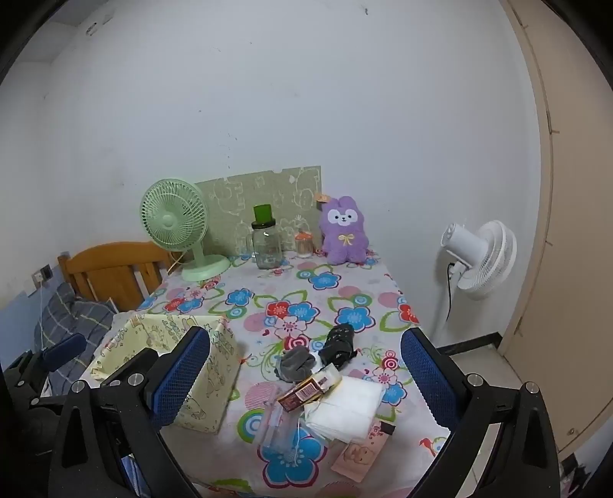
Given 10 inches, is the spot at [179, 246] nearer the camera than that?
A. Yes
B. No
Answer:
B
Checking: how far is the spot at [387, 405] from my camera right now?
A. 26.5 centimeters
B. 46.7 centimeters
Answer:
A
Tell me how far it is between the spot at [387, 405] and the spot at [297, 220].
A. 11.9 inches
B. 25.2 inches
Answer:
B
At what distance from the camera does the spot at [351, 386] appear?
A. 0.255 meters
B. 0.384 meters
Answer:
A
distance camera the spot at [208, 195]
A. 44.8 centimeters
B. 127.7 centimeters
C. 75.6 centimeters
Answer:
C
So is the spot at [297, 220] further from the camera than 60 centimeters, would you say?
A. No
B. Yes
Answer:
B
